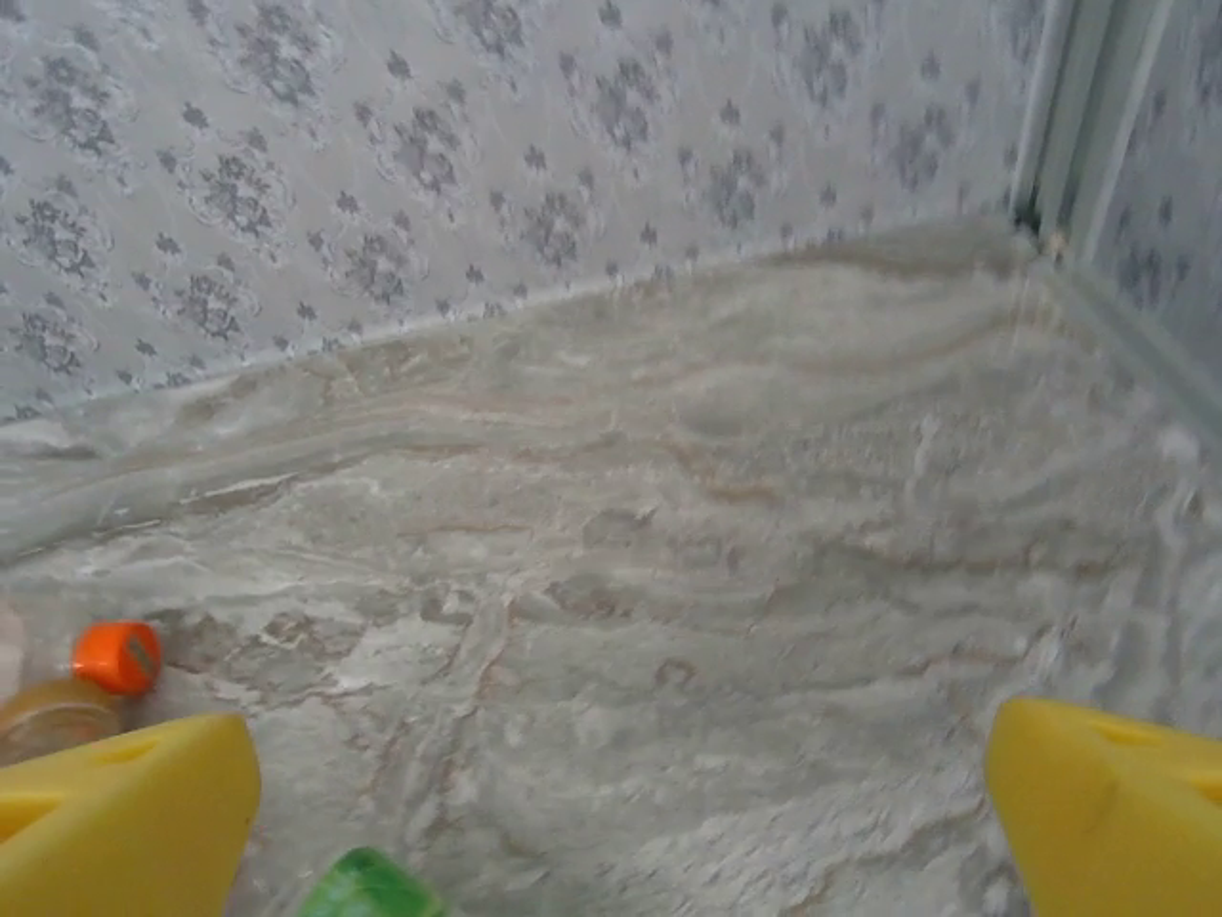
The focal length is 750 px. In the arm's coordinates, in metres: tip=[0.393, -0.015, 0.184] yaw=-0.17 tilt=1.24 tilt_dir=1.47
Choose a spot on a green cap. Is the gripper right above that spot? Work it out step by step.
Green cap: at (363, 889)
Spot straight below the gripper: below the image
Offset right in the image ≈ -0.094 m
Offset up in the image ≈ 0.019 m
Image right, in the arm's axes = (cos(yaw), sin(yaw)) = (cos(-0.17), sin(-0.17)) = (0.986, -0.169)
Image up, in the arm's axes = (-sin(yaw), cos(yaw)) = (0.169, 0.986)
Move = offset right × image right + offset up × image up = -0.094 × (0.986, -0.169) + 0.019 × (0.169, 0.986) = (-0.089, 0.035) m
Target = tip + move = (0.393, -0.015) + (-0.089, 0.035) = (0.304, 0.020) m
Length of the move = √((-0.089)² + 0.035²) = 0.096 m
Lined up (within 0.02 m)? 0.096 ≥ 0.02, so no
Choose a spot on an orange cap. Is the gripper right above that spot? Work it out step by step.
Orange cap: at (115, 654)
Spot straight below the gripper: below the image
Offset right in the image ≈ -0.235 m
Offset up in the image ≈ 0.118 m
Image right, in the arm's axes = (cos(yaw), sin(yaw)) = (cos(-0.17), sin(-0.17)) = (0.986, -0.169)
Image up, in the arm's axes = (-sin(yaw), cos(yaw)) = (0.169, 0.986)
Move = offset right × image right + offset up × image up = -0.235 × (0.986, -0.169) + 0.118 × (0.169, 0.986) = (-0.212, 0.156) m
Target = tip + move = (0.393, -0.015) + (-0.212, 0.156) = (0.181, 0.141) m
Length of the move = √((-0.212)² + 0.156²) = 0.263 m
Lined up (within 0.02 m)? 0.263 ≥ 0.02, so no
